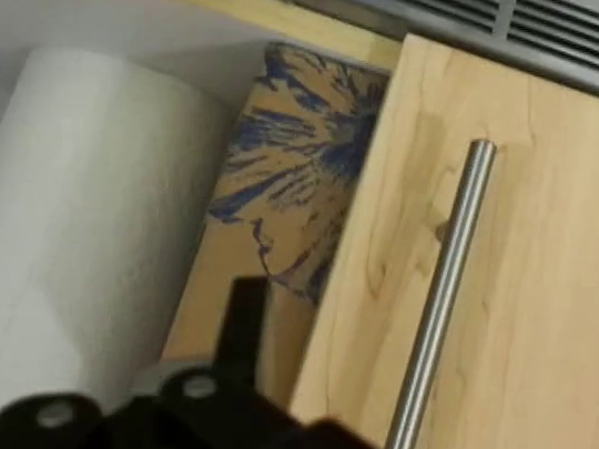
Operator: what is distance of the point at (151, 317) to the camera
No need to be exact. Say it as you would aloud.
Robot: Four hundred ninety-five millimetres
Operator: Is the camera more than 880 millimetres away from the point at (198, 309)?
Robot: No
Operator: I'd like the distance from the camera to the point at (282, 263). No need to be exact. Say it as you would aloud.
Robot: Three hundred seventy-six millimetres
